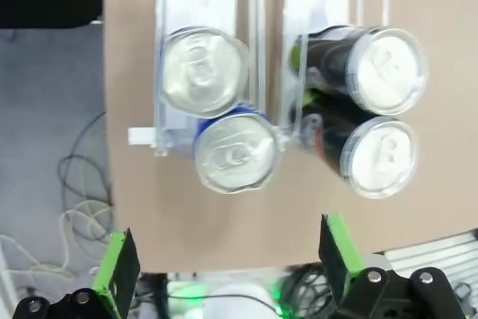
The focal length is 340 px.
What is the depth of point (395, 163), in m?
0.208
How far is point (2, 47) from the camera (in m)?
1.144
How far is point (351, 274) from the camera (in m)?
0.100
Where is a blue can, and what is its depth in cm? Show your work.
Position in the image: (236, 144)
Edges: (194, 160), (277, 139)
Size in pixels = sqrt((277 - 194)**2 + (160 - 139)**2) = 86 px
True size ~ 5.1 cm
Distance from the camera = focal length * true size / size in pixels = 340 * 5.1 / 86 = 20.2 cm
